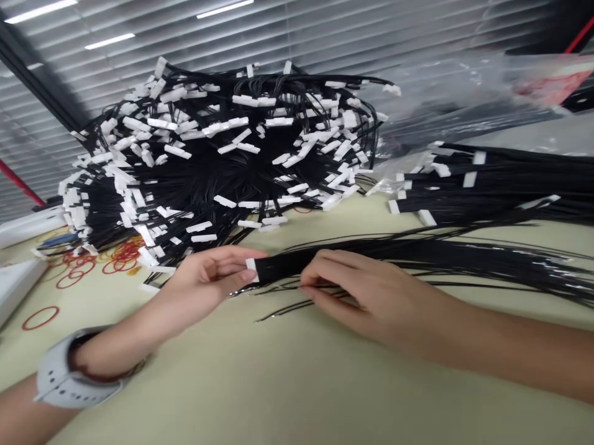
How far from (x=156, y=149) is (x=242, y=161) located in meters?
0.123

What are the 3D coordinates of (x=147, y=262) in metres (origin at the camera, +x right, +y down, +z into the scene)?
(-0.171, 0.062, 0.192)

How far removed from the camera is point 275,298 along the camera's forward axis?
0.202 metres

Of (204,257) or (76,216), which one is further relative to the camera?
(76,216)

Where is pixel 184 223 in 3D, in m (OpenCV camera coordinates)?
(-0.145, 0.002, 0.225)

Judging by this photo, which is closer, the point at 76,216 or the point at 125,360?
the point at 125,360

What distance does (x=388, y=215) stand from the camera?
306 mm

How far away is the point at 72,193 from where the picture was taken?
0.244m

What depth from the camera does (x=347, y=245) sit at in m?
0.246

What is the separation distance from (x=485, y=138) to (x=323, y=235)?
1.090 feet

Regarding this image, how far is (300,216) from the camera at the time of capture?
317mm

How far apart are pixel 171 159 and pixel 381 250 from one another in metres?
0.295

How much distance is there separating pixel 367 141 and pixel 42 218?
2.385 feet

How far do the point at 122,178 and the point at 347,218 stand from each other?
0.988ft

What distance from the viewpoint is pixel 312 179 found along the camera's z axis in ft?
0.941

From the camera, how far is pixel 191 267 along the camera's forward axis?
153 mm

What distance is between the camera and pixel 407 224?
0.947 feet

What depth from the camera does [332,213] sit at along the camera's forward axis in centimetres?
32.0

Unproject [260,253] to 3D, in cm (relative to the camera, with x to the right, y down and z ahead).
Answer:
(-3.6, 4.0, 18.7)

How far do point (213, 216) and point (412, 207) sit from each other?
0.884 feet

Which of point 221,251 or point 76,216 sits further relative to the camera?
point 76,216
